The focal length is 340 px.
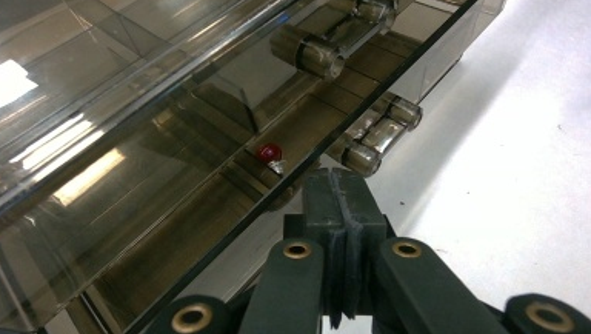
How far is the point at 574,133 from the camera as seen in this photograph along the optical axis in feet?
0.551

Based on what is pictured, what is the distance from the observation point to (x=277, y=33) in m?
0.085

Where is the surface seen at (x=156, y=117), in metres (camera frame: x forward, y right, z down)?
(0.070, -0.029, -0.010)

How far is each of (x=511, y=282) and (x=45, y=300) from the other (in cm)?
15.6

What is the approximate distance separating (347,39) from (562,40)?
19.5 cm

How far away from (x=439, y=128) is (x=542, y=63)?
0.274 ft

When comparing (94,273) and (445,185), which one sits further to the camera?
(445,185)

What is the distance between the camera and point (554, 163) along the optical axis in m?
0.159

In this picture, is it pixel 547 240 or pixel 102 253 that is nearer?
pixel 102 253

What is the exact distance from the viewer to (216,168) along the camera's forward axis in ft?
0.308

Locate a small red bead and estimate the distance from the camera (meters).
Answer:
[270, 153], 0.179 meters

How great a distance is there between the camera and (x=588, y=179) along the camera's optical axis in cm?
15.3

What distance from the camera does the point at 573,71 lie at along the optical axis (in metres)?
0.191

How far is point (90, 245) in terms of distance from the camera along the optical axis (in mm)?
76

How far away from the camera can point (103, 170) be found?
68mm

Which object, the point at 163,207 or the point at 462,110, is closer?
the point at 163,207

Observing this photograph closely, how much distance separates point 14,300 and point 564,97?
24.5 cm

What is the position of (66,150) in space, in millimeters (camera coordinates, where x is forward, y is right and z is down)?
(62, -42, -3)
